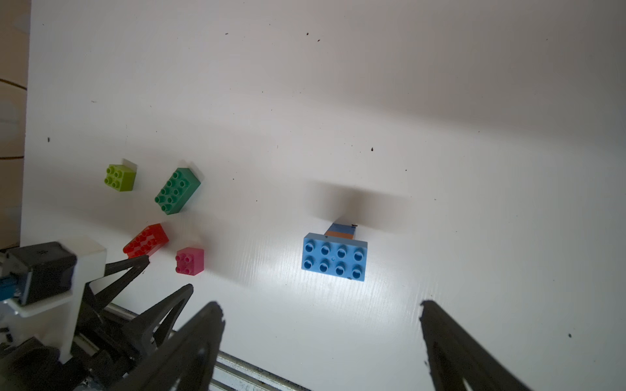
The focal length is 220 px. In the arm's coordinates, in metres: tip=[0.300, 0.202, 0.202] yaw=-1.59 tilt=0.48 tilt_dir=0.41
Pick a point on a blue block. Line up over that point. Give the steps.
Blue block: at (333, 255)
Going straight down, the gripper lands at: (342, 245)
Error right in the picture ≈ -0.009 m
Error up in the picture ≈ -0.010 m
Picture right, in the arm's axes = (cos(yaw), sin(yaw)) = (cos(-1.59), sin(-1.59)) = (-0.019, -1.000)
Picture up, in the arm's axes = (-sin(yaw), cos(yaw)) = (1.000, -0.019)
Move = error right × picture right + error up × picture up = -0.009 × (-0.019, -1.000) + (-0.010) × (1.000, -0.019) = (-0.010, 0.009) m
Target = tip + move = (0.300, 0.202) + (-0.010, 0.009) = (0.290, 0.211) m
Length of the move = √((-0.010)² + 0.009²) = 0.013 m
Lined up already (within 0.02 m)? 0.013 < 0.02, so yes
